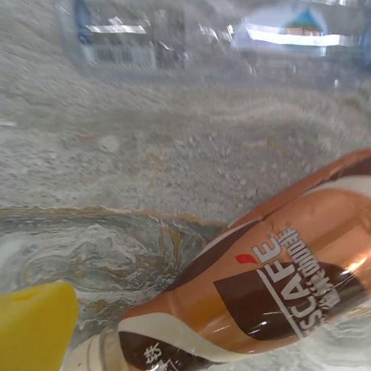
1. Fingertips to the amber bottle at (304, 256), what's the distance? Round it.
4 cm
